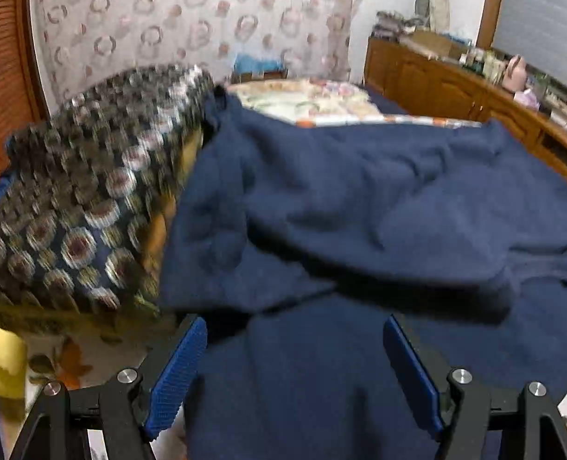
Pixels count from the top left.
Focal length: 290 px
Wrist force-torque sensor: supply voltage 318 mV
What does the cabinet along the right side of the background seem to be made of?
It seems to be made of brown wood.
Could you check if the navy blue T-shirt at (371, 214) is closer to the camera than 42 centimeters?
yes
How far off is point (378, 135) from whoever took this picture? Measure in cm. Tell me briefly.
Depth: 28.5 centimeters.
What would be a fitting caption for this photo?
A robot gripper reaches toward a rumpled navy cloth beside a dark, circle-patterned fabric.
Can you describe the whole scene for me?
A large navy cloth lies draped and folded in front of two gripper fingers, with a dark circle-patterned fabric to its left. Behind them are a pale patterned curtain and a wooden cabinet with assorted small items on top.
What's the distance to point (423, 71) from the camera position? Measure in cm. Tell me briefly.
It's 135.1 centimeters away.
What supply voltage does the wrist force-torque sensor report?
318 mV
